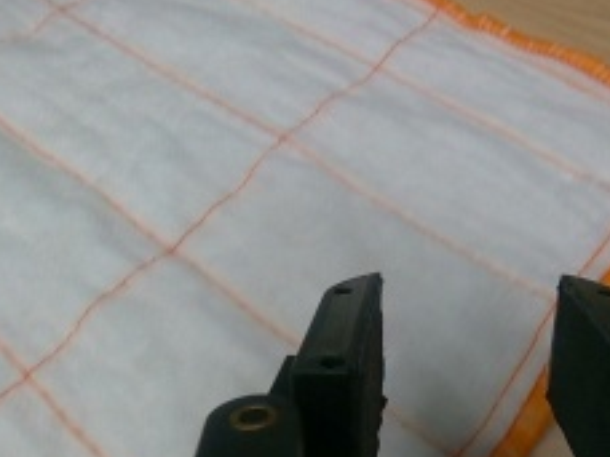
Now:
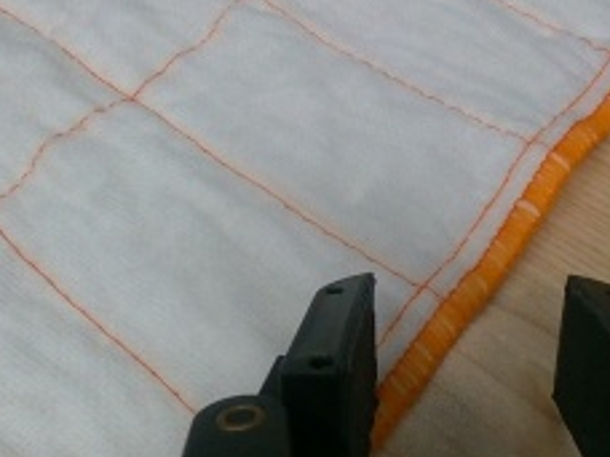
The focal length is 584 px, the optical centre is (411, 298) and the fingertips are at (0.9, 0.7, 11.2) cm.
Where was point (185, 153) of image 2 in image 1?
[225, 312]
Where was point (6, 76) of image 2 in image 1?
[54, 234]
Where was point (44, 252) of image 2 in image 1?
[89, 419]
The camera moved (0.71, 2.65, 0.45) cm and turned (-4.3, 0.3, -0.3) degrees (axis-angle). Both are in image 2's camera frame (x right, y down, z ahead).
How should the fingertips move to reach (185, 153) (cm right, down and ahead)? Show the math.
Match in image 1: (225, 312)
Lens distortion: small
Without the rotation = (225, 312) rotated by (4.3, -0.3, 0.3) degrees = (221, 267)
Parallax in y = 267 − 153 = 114 px
Pixels from centre = 267 − 298 = -31 px
Depth = (focal length × move down − pixels from centre × move ahead) / parallax = (584 × 2.65 − (-31) × 0.45) / 114 = (1547.6 − (-13.95)) / 114 = 1561.55 / 114 = 13.7 cm
Right of the camera = (x − centre x) × depth / focal length = (185 − 411) × 13.7 / 584 = -5.3 cm
Down from the camera = (y − centre y) × depth / focal length = (153 − 298) × 13.7 / 584 = -3.4 cm
Offset = (right, down, depth) − fingertips = (-5.3, -3.4, 13.7) − (0.9, 0.7, 11.2) = (-6.2, -4.1, 2.5) cm
Between the fingers? no
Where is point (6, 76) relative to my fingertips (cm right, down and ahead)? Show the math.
Match in image 1: (54, 234)
Lens distortion: small
Without the rotation = (54, 234) rotated by (4.3, -0.3, 0.3) degrees = (46, 187)
Parallax in y = 187 − 76 = 111 px
Pixels from centre = 187 − 298 = -111 px
Depth = (focal length × move down − pixels from centre × move ahead) / parallax = (584 × 2.65 − (-111) × 0.45) / 111 = (1547.6 − (-49.95)) / 111 = 1597.55 / 111 = 14.4 cm
Right of the camera ≈ -10.1 cm
Down from the camera ≈ -5.6 cm
Offset = (right, down, depth) − fingertips = (-10.1, -5.6, 14.4) − (0.9, 0.7, 11.2) = (-11.0, -6.3, 3.2) cm
Between the fingers? no
